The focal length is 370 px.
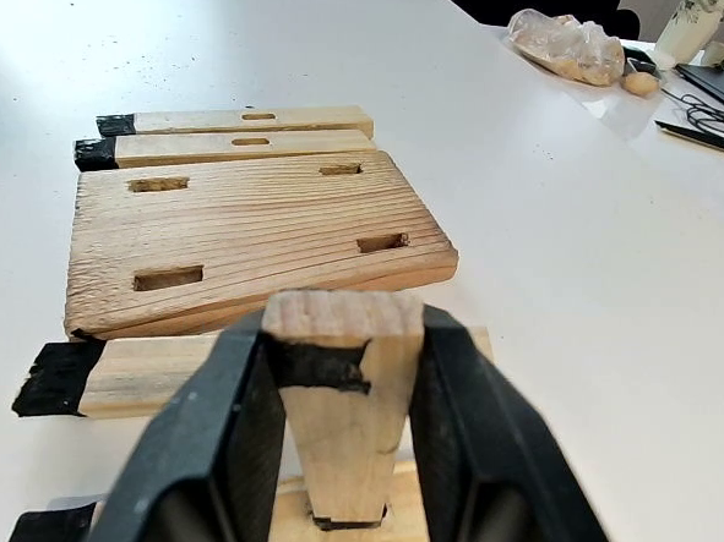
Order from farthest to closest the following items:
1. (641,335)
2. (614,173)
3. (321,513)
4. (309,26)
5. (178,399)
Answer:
(309,26), (614,173), (641,335), (321,513), (178,399)

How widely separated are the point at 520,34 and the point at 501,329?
0.602 metres

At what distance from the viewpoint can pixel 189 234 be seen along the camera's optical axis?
230 millimetres

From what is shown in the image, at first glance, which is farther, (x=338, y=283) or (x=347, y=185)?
(x=347, y=185)

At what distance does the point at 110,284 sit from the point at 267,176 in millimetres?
133

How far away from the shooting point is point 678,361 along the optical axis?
0.834 ft

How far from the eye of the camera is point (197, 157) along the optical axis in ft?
0.968

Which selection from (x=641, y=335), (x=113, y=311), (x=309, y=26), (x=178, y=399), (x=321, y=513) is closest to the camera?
(x=178, y=399)

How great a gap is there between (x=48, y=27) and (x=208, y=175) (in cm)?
38.5

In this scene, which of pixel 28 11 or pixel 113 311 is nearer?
pixel 113 311

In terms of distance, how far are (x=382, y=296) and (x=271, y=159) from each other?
0.827 feet

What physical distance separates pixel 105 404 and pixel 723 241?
51.0cm

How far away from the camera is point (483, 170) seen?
379mm

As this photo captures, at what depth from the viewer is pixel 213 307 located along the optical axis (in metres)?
0.199

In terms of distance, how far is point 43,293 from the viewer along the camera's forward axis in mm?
211

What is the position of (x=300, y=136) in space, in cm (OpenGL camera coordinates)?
(-5.4, 11.9, -33.6)

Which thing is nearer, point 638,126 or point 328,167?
point 328,167

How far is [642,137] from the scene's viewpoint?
1.622 ft

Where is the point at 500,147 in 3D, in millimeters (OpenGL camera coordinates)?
(151, 135, -416)

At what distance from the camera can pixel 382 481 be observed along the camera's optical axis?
0.104 metres

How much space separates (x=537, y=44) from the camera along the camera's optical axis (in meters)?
0.616

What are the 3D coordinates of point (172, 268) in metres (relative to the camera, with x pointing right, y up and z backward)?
(-0.107, 0.001, -0.210)

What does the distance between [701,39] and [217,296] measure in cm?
94.9
